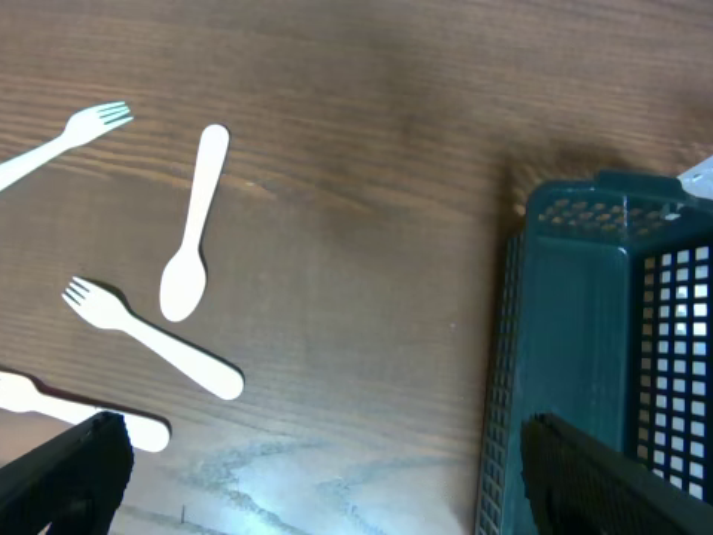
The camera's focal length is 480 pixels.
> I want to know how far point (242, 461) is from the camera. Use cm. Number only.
35.5
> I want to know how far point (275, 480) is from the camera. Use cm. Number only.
35.5
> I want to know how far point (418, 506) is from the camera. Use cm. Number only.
36.0
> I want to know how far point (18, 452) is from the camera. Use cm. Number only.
34.3
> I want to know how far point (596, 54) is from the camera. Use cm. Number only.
42.4
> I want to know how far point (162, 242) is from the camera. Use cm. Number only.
37.3
